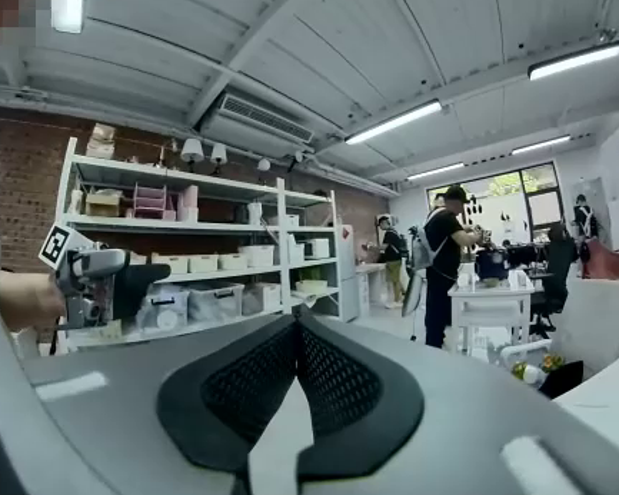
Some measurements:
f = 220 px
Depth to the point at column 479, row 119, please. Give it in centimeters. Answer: 255 centimeters
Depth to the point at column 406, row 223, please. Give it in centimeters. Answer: 594 centimeters
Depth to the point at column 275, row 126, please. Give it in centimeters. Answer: 227 centimeters
